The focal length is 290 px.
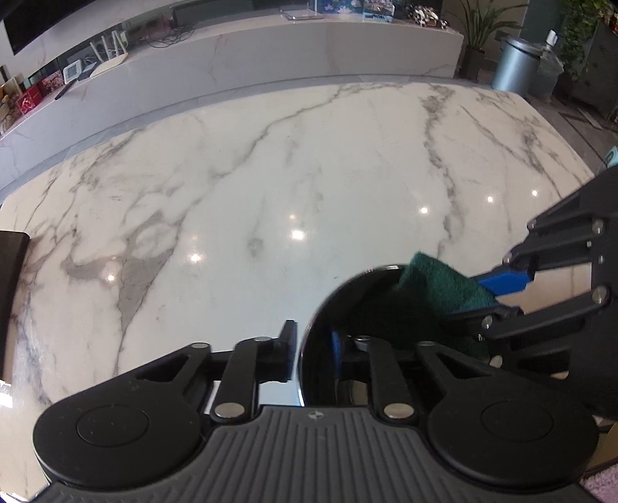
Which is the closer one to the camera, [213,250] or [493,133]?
[213,250]

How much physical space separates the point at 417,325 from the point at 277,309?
11.2cm

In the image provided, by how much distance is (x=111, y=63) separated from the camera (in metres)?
0.89

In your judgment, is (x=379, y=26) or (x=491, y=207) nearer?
(x=491, y=207)

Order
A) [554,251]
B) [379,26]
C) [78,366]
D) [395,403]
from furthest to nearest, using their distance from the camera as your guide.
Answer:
1. [379,26]
2. [78,366]
3. [554,251]
4. [395,403]

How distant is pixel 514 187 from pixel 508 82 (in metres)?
1.65

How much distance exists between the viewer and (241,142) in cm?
34.0

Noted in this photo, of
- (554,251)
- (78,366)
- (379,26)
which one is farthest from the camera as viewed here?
(379,26)

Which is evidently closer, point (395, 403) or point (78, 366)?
point (395, 403)

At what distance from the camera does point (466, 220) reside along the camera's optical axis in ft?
0.92

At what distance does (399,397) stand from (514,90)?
203.2 centimetres

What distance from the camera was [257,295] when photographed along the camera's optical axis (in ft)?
0.78

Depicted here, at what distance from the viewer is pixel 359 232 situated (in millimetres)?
270

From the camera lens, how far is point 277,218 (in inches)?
10.96

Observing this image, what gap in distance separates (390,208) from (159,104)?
138.4cm

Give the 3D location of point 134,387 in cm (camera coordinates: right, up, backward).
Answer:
(-4.8, -3.4, -6.0)

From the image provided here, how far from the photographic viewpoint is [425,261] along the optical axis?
169 millimetres

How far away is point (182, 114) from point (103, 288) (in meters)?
0.30

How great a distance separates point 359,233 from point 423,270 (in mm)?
109

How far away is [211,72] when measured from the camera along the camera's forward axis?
109.1cm

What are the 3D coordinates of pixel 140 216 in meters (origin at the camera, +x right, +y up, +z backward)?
(-0.196, 0.047, -0.282)

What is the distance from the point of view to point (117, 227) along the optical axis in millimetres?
275

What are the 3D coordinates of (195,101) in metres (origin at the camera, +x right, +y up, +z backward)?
(-0.578, 0.763, -1.172)
